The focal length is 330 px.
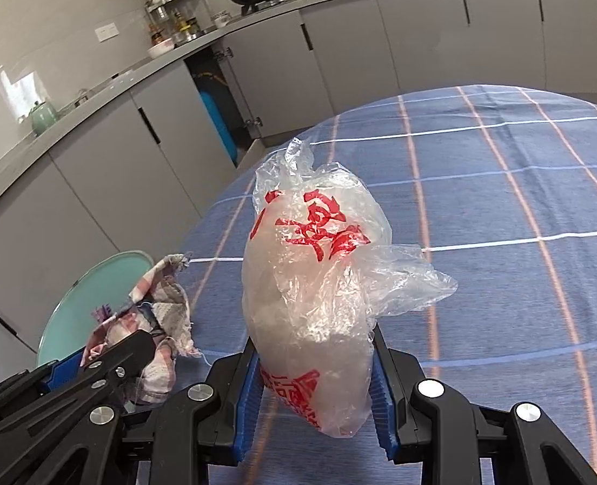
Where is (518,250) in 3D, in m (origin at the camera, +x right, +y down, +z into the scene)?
(0.158, 0.005, 0.203)

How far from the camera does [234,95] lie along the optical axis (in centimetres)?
175.9

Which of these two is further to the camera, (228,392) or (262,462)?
(262,462)

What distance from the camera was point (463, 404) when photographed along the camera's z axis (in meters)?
0.064

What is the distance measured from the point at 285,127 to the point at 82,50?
49.51 inches

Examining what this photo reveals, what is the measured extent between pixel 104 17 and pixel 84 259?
1546 millimetres

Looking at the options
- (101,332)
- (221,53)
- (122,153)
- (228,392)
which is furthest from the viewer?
(221,53)

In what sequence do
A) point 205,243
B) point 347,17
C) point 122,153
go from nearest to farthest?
1. point 205,243
2. point 122,153
3. point 347,17

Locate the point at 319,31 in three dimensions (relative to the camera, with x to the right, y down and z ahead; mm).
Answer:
(98, -1053, 1429)

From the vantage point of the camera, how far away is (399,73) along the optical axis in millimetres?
1510

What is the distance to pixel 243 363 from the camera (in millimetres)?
93

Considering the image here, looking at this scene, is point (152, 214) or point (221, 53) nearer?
point (152, 214)

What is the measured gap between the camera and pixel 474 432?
56 millimetres

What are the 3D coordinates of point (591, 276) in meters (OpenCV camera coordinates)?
(0.197, 0.022, 0.160)

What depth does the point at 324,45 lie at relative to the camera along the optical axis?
147.9 cm

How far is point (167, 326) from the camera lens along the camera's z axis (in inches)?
7.10

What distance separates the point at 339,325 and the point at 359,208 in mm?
51

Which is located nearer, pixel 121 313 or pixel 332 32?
pixel 121 313

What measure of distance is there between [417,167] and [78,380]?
323mm

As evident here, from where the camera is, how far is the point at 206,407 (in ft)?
0.234

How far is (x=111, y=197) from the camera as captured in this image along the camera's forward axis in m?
0.876

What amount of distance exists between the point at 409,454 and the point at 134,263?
0.423 m

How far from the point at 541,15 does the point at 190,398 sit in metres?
1.972
